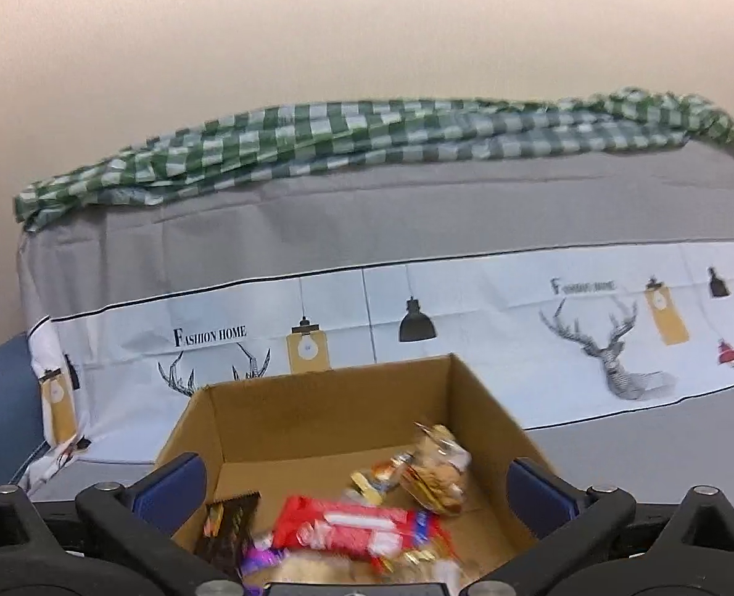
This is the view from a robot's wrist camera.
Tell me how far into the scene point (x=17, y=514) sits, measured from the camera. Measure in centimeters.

6.3

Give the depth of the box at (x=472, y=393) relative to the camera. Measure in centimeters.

42.2

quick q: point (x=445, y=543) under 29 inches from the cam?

yep

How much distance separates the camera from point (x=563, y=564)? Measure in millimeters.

59

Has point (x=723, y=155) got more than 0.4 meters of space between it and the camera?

yep

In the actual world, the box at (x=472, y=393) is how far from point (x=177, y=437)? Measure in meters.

0.273

